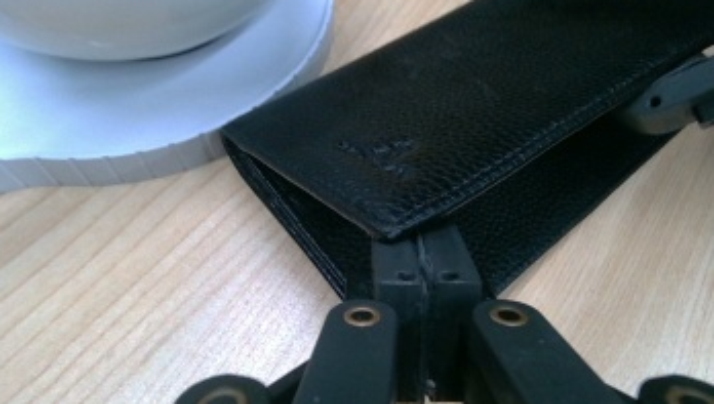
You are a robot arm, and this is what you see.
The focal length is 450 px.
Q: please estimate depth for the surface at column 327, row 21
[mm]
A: 177 mm
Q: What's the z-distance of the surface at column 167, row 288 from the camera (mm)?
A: 136 mm
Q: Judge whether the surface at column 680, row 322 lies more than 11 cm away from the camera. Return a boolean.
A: true
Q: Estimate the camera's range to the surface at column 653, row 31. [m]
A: 0.135 m
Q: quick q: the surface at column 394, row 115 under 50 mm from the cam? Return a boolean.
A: false
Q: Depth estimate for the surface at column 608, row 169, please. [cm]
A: 16.3 cm
